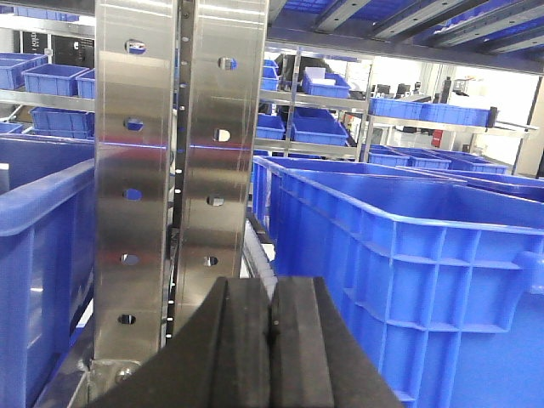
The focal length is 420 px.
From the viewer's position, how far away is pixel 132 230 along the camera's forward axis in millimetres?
283

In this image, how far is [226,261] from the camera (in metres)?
0.308

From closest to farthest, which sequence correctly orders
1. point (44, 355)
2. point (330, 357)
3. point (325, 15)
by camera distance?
1. point (330, 357)
2. point (44, 355)
3. point (325, 15)

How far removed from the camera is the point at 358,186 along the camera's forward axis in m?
0.703

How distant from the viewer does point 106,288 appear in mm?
293

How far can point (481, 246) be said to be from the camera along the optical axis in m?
0.291

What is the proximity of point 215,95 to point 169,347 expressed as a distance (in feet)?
0.700

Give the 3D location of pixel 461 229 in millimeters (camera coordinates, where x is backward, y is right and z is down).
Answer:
(-285, 134, 30)

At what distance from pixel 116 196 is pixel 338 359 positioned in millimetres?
228

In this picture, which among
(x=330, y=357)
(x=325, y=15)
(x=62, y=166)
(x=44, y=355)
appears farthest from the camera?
(x=325, y=15)

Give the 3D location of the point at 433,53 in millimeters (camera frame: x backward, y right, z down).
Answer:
(-1034, 419, -324)

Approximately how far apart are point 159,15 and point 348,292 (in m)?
0.254

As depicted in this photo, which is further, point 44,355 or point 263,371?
point 44,355

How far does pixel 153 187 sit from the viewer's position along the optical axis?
0.276 m

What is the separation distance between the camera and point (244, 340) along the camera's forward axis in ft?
0.280

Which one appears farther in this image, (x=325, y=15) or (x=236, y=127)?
(x=325, y=15)

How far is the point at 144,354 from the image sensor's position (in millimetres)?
310

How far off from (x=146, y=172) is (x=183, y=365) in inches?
8.35

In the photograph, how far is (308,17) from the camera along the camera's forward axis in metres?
0.969

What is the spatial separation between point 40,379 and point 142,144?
0.183 metres

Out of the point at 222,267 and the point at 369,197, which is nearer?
the point at 222,267

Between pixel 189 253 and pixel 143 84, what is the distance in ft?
0.400

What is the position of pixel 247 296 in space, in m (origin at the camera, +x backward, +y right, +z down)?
(-0.100, -0.004, 0.027)
